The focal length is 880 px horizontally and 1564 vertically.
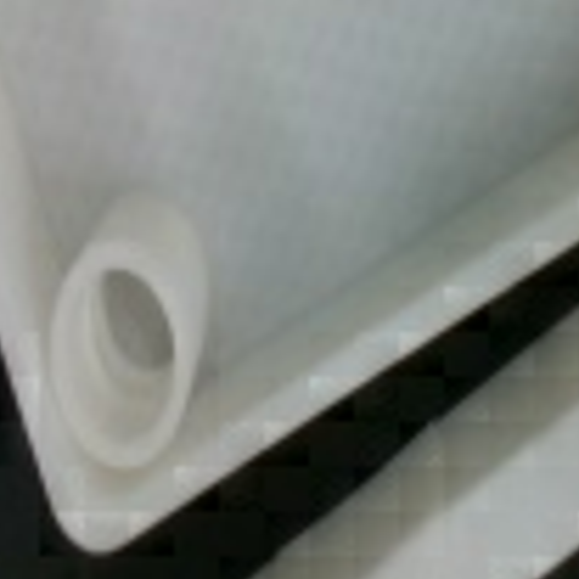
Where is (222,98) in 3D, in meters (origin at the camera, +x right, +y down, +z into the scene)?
(-0.017, -0.028, 0.234)

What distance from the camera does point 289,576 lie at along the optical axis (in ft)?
0.82

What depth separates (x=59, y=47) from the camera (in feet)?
0.77

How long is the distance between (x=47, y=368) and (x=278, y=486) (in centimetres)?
6.5

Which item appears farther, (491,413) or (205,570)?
(205,570)

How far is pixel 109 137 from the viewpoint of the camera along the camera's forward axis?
0.24 metres

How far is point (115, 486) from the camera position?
0.23 meters

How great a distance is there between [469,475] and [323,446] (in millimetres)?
46

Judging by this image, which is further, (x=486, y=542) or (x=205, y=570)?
(x=205, y=570)

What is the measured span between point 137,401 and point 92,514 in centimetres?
1.9

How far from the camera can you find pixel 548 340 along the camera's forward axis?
231 mm

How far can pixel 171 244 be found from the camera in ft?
0.75

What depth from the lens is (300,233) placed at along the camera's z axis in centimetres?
23.8

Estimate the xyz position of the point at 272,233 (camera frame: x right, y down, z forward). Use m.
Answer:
(-0.004, -0.008, 0.239)

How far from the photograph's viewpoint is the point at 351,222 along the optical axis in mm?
236

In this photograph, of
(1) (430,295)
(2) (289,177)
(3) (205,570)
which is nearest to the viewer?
(1) (430,295)

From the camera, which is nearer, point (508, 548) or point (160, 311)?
point (508, 548)

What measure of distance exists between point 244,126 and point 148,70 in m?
0.03

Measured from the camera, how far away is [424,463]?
237 millimetres

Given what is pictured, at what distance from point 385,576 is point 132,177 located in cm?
8.8

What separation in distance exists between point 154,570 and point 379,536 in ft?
0.23

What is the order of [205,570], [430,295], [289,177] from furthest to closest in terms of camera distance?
[205,570]
[289,177]
[430,295]

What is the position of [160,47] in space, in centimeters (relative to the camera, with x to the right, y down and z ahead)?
(-3.3, -3.5, 23.3)
